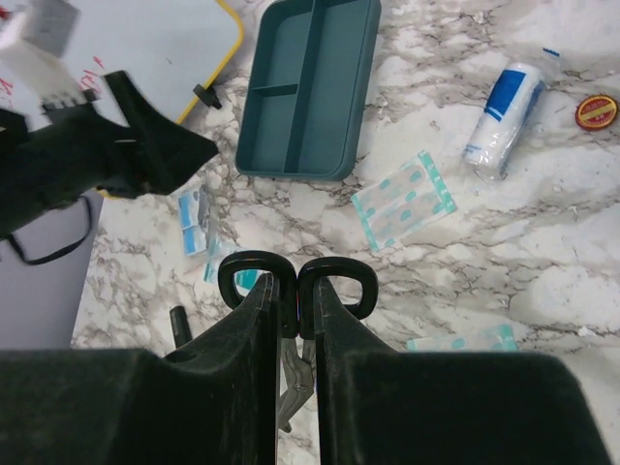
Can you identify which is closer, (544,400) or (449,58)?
(544,400)

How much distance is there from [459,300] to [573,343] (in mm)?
86

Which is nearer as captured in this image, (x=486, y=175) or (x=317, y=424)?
(x=486, y=175)

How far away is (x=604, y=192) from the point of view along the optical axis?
0.910 ft

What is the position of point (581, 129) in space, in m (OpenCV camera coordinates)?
(0.208, -0.082, 0.290)

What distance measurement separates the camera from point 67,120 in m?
0.291

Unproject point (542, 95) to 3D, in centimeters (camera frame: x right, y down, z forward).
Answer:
(18.9, -11.5, 30.8)

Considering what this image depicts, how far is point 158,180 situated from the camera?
1.036ft

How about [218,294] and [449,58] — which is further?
[218,294]

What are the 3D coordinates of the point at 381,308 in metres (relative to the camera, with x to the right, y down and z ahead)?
(0.066, 0.070, 0.365)

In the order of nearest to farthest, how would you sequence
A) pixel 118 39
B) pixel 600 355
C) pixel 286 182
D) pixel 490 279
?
1. pixel 600 355
2. pixel 490 279
3. pixel 286 182
4. pixel 118 39

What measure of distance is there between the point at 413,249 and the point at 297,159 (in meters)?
0.172

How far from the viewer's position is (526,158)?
0.309 m

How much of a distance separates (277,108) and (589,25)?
12.40 inches

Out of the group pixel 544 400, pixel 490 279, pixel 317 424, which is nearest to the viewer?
pixel 544 400

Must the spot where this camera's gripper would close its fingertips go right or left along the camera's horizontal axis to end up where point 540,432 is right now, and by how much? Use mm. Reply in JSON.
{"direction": "right", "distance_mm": 23}

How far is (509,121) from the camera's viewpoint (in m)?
0.296

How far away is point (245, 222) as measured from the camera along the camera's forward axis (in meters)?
0.480

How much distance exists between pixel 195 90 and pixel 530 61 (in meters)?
0.397

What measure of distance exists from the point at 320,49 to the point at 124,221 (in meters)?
0.430

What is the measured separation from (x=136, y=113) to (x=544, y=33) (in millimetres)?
339

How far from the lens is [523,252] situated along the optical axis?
0.303 meters

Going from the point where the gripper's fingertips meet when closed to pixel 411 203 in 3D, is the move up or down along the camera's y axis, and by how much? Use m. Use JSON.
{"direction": "up", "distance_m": 0.049}

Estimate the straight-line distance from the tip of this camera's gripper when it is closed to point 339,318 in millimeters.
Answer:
53

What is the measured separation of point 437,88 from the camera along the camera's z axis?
1.177ft

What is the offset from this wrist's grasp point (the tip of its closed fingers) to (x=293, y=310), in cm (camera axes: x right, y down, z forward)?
(-0.2, 1.0, 0.1)

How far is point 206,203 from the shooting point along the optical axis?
20.54 inches
